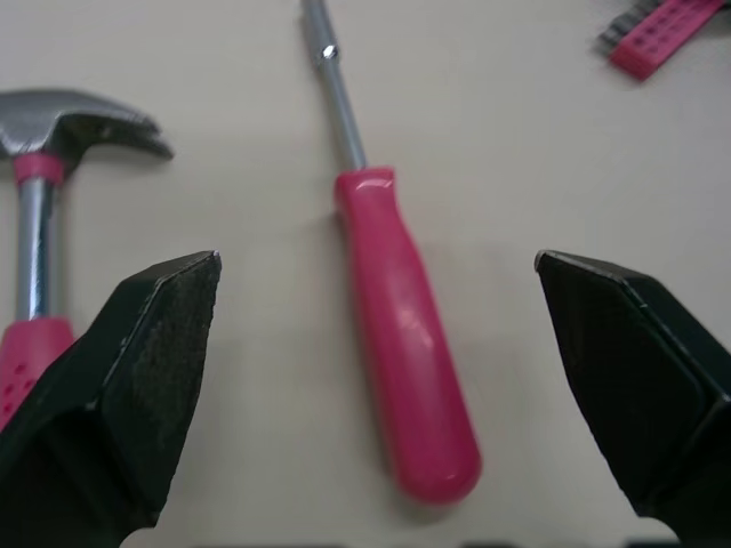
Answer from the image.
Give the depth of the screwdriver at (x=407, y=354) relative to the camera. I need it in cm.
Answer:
Around 11.8 centimetres.
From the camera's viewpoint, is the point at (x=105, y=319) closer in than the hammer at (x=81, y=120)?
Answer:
Yes
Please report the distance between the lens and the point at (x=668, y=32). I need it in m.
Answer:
0.180 metres, roughly.
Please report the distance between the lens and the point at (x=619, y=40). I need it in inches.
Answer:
It's roughly 7.3 inches from the lens.
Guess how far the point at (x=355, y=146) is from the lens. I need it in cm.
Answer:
The depth is 15.8 centimetres.
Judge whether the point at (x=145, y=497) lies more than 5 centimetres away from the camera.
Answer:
Yes
